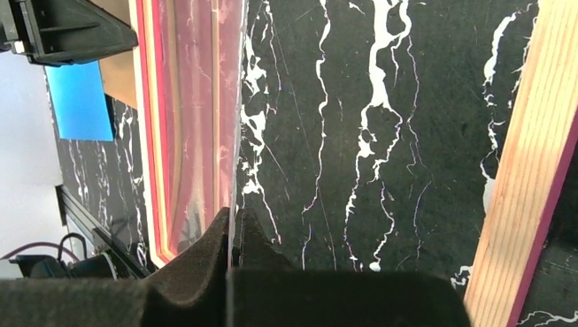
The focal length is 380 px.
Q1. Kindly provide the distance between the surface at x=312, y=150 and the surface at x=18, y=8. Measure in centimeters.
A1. 27.8 centimeters

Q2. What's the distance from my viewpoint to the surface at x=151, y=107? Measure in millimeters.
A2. 360 millimeters

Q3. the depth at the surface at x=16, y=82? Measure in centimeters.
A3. 66.5 centimeters

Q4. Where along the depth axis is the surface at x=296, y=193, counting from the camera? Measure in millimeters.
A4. 259 millimeters

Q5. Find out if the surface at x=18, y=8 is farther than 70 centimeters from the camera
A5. No

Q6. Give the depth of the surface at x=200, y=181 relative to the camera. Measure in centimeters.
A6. 34.4 centimeters

